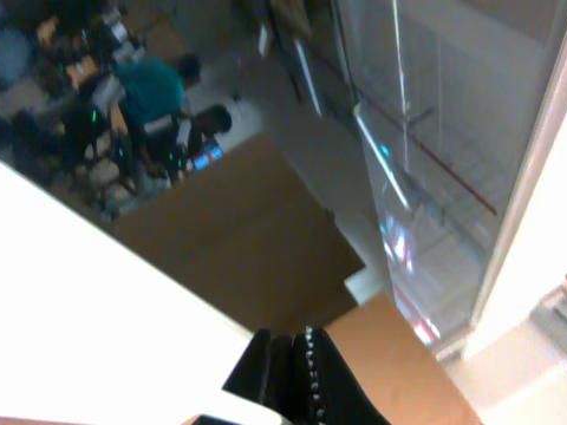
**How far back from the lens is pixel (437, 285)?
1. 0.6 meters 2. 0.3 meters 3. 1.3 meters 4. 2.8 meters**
4

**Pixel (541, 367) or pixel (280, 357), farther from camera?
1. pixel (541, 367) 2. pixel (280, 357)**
1

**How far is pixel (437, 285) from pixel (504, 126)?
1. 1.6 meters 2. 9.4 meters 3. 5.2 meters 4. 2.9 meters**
1

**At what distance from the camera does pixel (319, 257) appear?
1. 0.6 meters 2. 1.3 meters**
2

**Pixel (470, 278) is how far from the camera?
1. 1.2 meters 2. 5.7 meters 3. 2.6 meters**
3

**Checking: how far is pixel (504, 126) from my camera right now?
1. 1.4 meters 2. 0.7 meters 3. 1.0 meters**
1

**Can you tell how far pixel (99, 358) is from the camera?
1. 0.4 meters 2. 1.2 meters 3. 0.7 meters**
3

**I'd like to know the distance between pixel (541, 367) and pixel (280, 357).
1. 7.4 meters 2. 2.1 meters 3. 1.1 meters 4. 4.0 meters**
4

